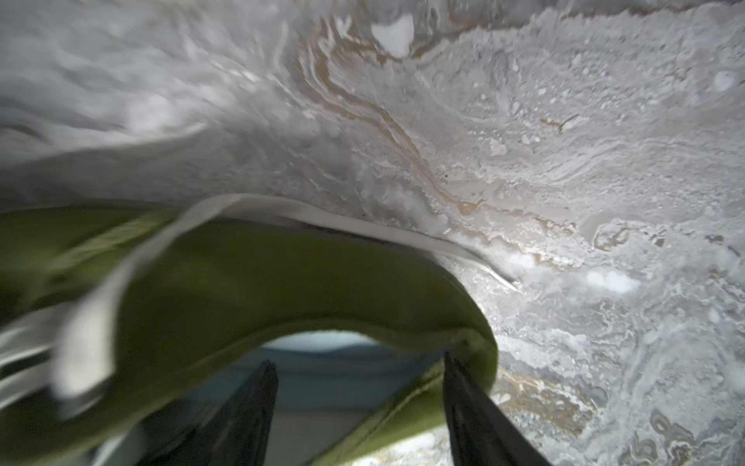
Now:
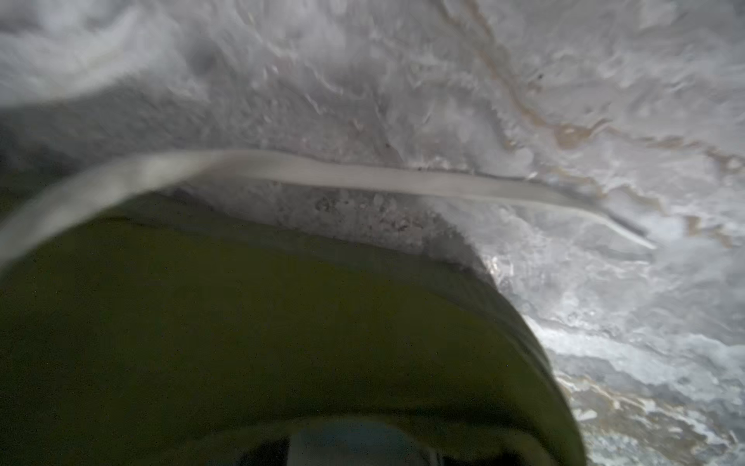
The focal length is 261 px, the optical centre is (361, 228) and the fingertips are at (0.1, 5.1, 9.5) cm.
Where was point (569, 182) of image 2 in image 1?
[469, 234]
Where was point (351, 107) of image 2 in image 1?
[339, 187]
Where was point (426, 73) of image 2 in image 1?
[384, 171]
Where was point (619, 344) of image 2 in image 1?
[514, 339]
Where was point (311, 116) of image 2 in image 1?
[313, 192]
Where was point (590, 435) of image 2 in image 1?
[509, 415]
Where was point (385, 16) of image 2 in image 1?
[360, 140]
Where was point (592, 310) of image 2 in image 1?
[494, 316]
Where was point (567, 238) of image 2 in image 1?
[473, 269]
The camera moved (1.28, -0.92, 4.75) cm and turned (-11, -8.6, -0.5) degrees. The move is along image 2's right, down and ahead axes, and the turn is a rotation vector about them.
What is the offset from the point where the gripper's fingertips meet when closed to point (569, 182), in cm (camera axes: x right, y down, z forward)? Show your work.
Match in image 1: (469, 234)
Lens distortion: small
Without the rotation = (469, 234) rotated by (11, 8.6, 0.5) degrees = (521, 183)
Shift in x = 521 - 569 = -48 px
Pixels from centre = 521 - 361 = 160 px
Depth = (focal length * move right - pixels from centre * move ahead) / shift = (261 * 1.28 - 160 * 4.75) / (-48) = (334.08 - 760) / (-48) = -425.92 / (-48) = 8.9 cm
Right of the camera ~ 7.1 cm
Down from the camera ~ -1.4 cm
Offset = (right, down, depth) - fingertips = (7.1, -1.4, 8.9) - (0.1, 5.1, 9.5) = (7.0, -6.5, -0.6) cm
Between the fingers? no
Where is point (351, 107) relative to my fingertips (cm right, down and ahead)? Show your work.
Match in image 1: (339, 187)
Lens distortion: small
Without the rotation = (339, 187) rotated by (11, 8.6, 0.5) degrees = (379, 133)
Shift in x = 379 - 351 = 28 px
Pixels from centre = 379 - 361 = 18 px
Depth = (focal length * move right - pixels from centre * move ahead) / shift = (261 * 1.28 - 18 * 4.75) / 28 = (334.08 - 85.5) / 28 = 248.58 / 28 = 8.9 cm
Right of the camera ~ -0.3 cm
Down from the camera ~ -3.8 cm
Offset = (right, down, depth) - fingertips = (-0.3, -3.8, 8.9) - (0.1, 5.1, 9.5) = (-0.4, -8.9, -0.6) cm
Between the fingers? no
